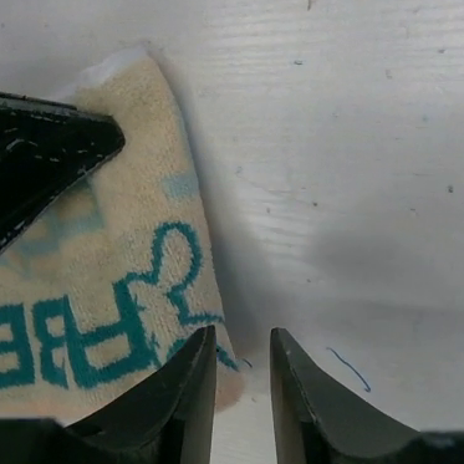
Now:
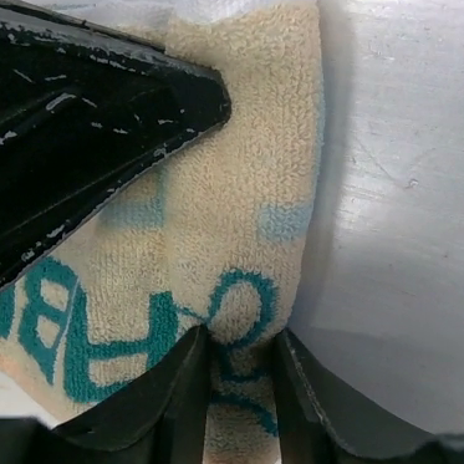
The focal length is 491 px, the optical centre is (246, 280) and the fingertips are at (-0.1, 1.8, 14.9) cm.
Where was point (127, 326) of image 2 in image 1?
[103, 311]
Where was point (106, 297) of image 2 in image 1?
[82, 292]
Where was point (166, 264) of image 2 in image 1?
[114, 254]
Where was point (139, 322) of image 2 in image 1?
[111, 305]
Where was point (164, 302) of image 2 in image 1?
[123, 288]
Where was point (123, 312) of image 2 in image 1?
[97, 300]
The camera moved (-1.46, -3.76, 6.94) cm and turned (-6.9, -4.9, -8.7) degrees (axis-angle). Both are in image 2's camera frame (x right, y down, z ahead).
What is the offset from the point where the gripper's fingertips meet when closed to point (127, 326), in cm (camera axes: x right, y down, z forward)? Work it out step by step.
In image 1: (103, 311)
Lens distortion: small
Corrected for the turn = (103, 311) rotated by (6.9, 4.9, 8.7) degrees = (149, 234)
Disparity in y = 234 - 326 = -92 px
Pixels from centre = 234 - 280 = -46 px
Depth = (focal length × move down - pixels from centre × move ahead) / disparity = (491 × (-3.76) - (-46) × 6.94) / (-92) = (-1846.16 - (-319.24)) / (-92) = -1526.92 / (-92) = 16.6 cm
Right of the camera = (x - centre x) × depth / focal length = (127 - 246) × 16.6 / 491 = -4.0 cm
Down from the camera = (y - centre y) × depth / focal length = (326 - 280) × 16.6 / 491 = 1.6 cm
From the fingertips = (right, down, depth) - fingertips = (-4.0, 1.6, 16.6) - (-0.1, 1.8, 14.9) = (-3.9, -0.2, 1.7) cm
Would closing now pinch that exact spot? maybe
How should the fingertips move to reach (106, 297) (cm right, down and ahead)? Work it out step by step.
In image 1: (82, 292)
Lens distortion: small
Corrected for the turn = (82, 292) rotated by (6.9, 4.9, 8.7) degrees = (131, 212)
Disparity in y = 212 - 297 = -85 px
Pixels from centre = 212 - 280 = -68 px
Depth = (focal length × move down - pixels from centre × move ahead) / disparity = (491 × (-3.76) - (-68) × 6.94) / (-85) = (-1846.16 - (-471.92)) / (-85) = -1374.24 / (-85) = 16.2 cm
Right of the camera = (x - centre x) × depth / focal length = (106 - 246) × 16.2 / 491 = -4.6 cm
Down from the camera = (y - centre y) × depth / focal length = (297 - 280) × 16.2 / 491 = 0.6 cm
From the fingertips = (right, down, depth) - fingertips = (-4.6, 0.6, 16.2) - (-0.1, 1.8, 14.9) = (-4.5, -1.2, 1.3) cm
Would closing now pinch that exact spot? no
